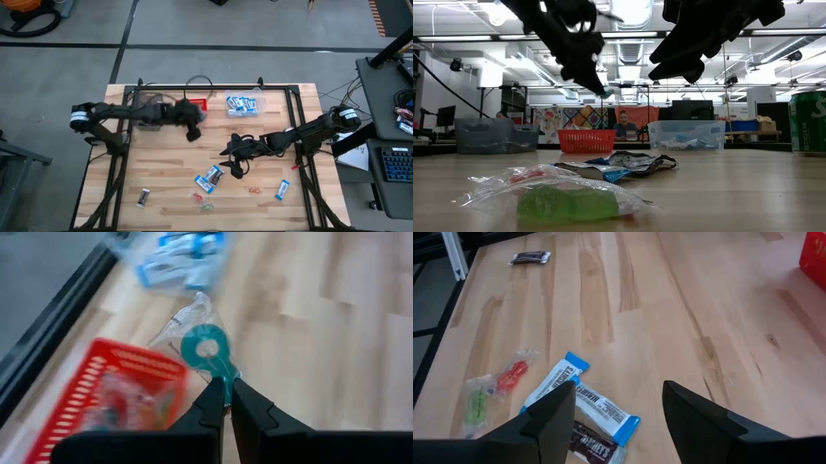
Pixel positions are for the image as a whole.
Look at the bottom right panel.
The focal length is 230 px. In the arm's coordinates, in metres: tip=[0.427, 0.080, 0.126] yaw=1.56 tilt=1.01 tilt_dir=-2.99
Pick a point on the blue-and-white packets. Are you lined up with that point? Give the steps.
Blue-and-white packets: at (583, 404)
Going straight down, the gripper lands at: (646, 453)
Error right in the image ≈ -0.056 m
Error up in the image ≈ 0.044 m
Image right, in the arm's axes = (cos(yaw), sin(yaw)) = (cos(1.56), sin(1.56)) = (0.011, 1.000)
Image up, in the arm's axes = (-sin(yaw), cos(yaw)) = (-1.000, 0.011)
Move = error right × image right + error up × image up = -0.056 × (0.011, 1.000) + 0.044 × (-1.000, 0.011) = (-0.045, -0.056) m
Goal = tip + move = (0.427, 0.080) + (-0.045, -0.056) = (0.382, 0.024) m
Length of the move = √((-0.045)² + (-0.056)²) = 0.072 m
Lined up (within 0.02 m)? 0.072 ≥ 0.02, so no
